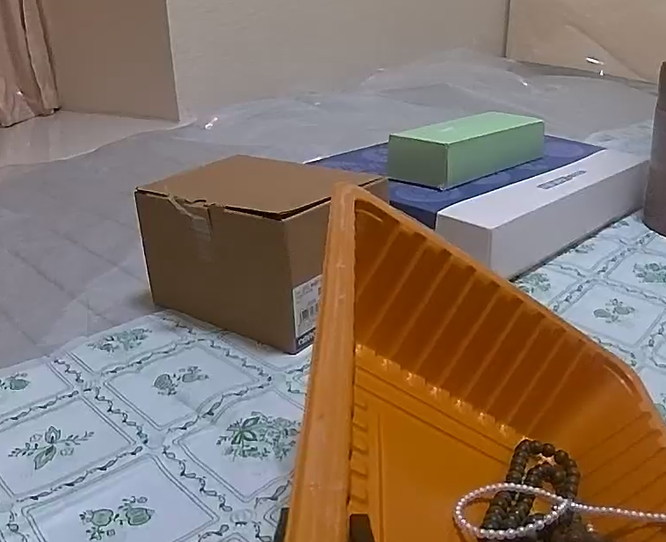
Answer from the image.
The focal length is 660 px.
Query: Compute the depth difference, the cardboard box seen at (x=233, y=242) minus the orange ribbed tray seen at (x=461, y=374).
Result: The difference in camera distance, the cardboard box seen at (x=233, y=242) minus the orange ribbed tray seen at (x=461, y=374), is 0.116 metres.
Query: Can you tell me which is farther away, the point at (x=342, y=164) or the green box seen at (x=466, y=145)?
Result: Between the green box seen at (x=466, y=145) and the point at (x=342, y=164), the one that lies farther from the camera is the point at (x=342, y=164).
Query: Estimate the extra distance from the camera to the point at (x=436, y=114) compared with the point at (x=163, y=194).
Result: The point at (x=436, y=114) sits deeper in the scene than the point at (x=163, y=194), by 0.682 metres.
Query: What is the distance between the camera and the point at (x=362, y=396)?
Result: The point at (x=362, y=396) has a depth from the camera of 0.291 metres.
